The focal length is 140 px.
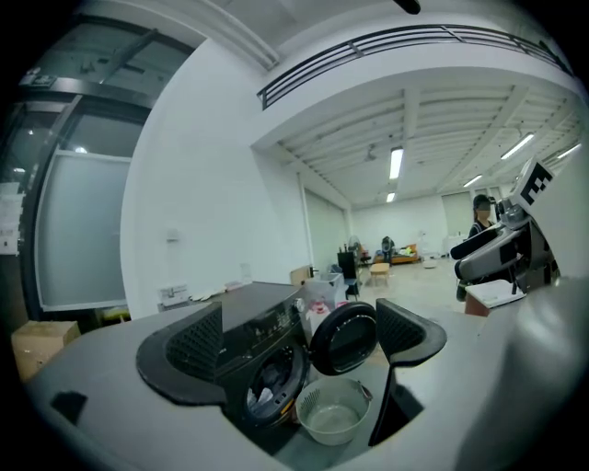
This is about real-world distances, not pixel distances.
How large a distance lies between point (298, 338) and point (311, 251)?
6.344 ft

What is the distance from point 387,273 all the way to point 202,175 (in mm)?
4134

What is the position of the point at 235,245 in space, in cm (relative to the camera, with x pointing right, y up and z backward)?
(-60.5, -9.3, -128.9)

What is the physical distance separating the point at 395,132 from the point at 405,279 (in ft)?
11.759

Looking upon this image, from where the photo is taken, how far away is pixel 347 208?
5525 mm

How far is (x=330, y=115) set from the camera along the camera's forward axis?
4.751 ft

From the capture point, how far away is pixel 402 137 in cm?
173.9

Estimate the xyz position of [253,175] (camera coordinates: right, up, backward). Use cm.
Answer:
(-54.1, 74.7, -160.1)

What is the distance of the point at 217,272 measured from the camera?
3.598ft

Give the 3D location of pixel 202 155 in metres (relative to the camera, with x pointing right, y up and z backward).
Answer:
(-0.893, 0.756, -1.067)

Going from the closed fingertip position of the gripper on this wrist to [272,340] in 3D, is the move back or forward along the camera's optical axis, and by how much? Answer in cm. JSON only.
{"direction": "forward", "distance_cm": 32.5}

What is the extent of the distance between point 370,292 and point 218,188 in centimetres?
356.9

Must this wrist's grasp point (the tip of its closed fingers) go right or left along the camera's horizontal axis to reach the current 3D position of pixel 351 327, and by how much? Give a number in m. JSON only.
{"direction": "right", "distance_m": 0.277}

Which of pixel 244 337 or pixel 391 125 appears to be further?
pixel 391 125

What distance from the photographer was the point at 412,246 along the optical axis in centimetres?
457.5

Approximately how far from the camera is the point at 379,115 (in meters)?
1.392

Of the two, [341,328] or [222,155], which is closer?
[341,328]

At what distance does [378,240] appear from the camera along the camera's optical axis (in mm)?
5335

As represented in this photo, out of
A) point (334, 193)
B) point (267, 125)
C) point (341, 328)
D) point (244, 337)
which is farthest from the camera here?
point (334, 193)

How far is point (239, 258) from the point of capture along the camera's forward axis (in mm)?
1307

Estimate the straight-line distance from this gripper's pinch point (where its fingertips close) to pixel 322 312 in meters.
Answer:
1.365

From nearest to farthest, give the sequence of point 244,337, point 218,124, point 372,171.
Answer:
point 244,337 < point 218,124 < point 372,171

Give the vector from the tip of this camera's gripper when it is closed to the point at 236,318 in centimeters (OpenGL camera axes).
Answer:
(-20.6, -22.0, -28.8)

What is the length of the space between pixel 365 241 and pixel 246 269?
572.1 cm

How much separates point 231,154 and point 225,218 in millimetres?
757

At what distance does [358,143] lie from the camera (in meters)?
2.027

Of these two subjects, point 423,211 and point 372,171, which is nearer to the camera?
point 372,171
